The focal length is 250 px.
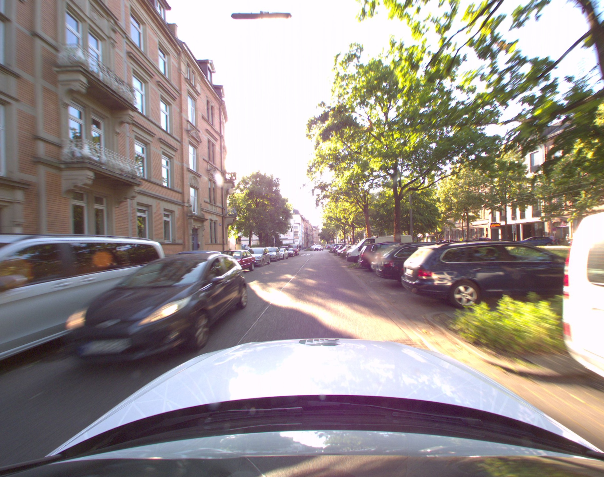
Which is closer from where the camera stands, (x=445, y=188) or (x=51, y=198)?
(x=51, y=198)

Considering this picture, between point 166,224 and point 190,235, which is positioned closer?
point 166,224

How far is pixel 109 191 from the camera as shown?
12.2m

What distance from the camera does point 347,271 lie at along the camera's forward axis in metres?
14.2

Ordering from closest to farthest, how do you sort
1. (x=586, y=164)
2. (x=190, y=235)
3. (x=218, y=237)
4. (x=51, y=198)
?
(x=51, y=198), (x=586, y=164), (x=190, y=235), (x=218, y=237)

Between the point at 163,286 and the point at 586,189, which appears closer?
the point at 163,286

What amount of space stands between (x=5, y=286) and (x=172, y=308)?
78.3 inches

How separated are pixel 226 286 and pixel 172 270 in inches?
65.4

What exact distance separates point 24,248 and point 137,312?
1.99 metres

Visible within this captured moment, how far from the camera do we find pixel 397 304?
6.10 m

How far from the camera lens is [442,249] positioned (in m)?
5.63

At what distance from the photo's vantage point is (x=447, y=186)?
124 ft

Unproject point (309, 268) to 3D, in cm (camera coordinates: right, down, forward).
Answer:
(50, 195, 1580)

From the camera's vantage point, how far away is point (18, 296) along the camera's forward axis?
3.61 metres

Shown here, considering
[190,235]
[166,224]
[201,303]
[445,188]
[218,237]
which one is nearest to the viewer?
[201,303]

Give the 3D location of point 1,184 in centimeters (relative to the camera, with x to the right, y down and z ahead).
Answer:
(-920, -163, 820)

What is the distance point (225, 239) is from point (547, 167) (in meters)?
25.7

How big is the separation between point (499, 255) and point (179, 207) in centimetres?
1844

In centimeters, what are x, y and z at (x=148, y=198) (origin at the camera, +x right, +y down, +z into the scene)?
(-889, -228, 1502)

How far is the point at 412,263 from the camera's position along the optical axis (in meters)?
6.08

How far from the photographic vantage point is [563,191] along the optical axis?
26681mm

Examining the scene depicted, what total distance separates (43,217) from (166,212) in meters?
7.65

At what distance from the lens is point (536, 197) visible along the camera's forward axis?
3170 cm
